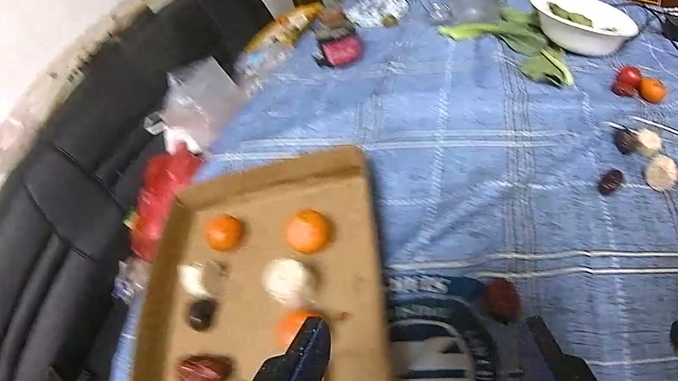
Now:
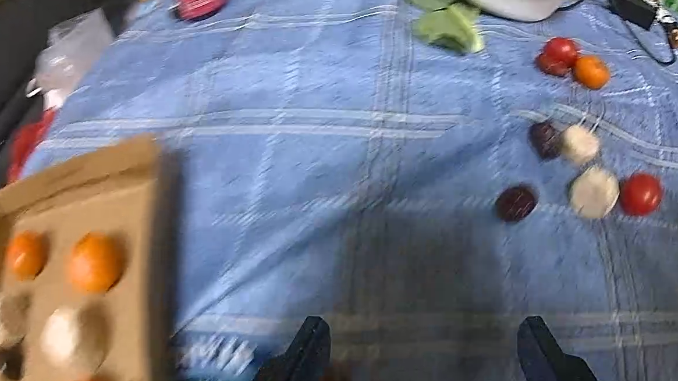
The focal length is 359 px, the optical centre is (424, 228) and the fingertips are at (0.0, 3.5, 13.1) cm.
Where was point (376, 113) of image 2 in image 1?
[509, 131]
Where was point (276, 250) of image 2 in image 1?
[457, 218]
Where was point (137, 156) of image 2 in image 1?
[343, 160]
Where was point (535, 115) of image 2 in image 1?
[615, 126]
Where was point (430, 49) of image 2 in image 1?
[536, 85]
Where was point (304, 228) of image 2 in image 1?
[474, 204]
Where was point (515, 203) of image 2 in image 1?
[609, 182]
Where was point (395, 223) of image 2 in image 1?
[535, 198]
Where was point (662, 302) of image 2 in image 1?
out of view
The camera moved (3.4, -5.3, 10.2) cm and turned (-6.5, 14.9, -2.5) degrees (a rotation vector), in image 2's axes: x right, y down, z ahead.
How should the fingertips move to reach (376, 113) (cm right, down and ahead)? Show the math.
Match in image 1: (509, 131)
Lens distortion: too large to triangulate
Depth ≈ 23.6 cm
Right of the camera ≈ -3.3 cm
Down from the camera ≈ -7.9 cm
From the fingertips = (right, down, depth) - fingertips = (-3.3, -7.9, 23.6) - (0.0, 3.5, 13.1) = (-3.3, -11.4, 10.5) cm
Between the fingers? no
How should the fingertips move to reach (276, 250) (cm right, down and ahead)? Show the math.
Match in image 1: (457, 218)
Lens distortion: too large to triangulate
Depth ≈ 17.6 cm
Right of the camera ≈ -7.7 cm
Down from the camera ≈ 1.1 cm
From the fingertips = (right, down, depth) - fingertips = (-7.7, 1.1, 17.6) - (0.0, 3.5, 13.1) = (-7.7, -2.4, 4.5) cm
Between the fingers? no
